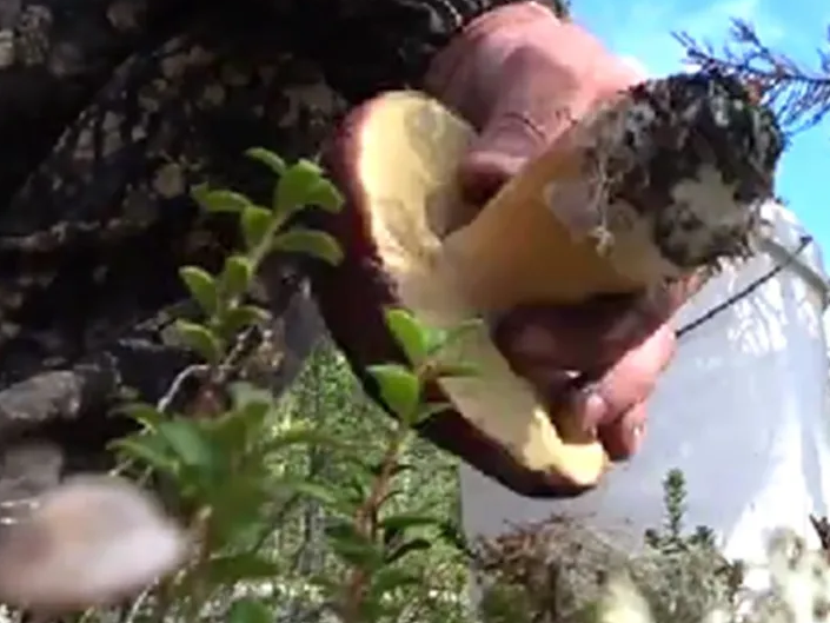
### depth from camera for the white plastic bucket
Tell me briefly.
Somewhere near 1.48 m.

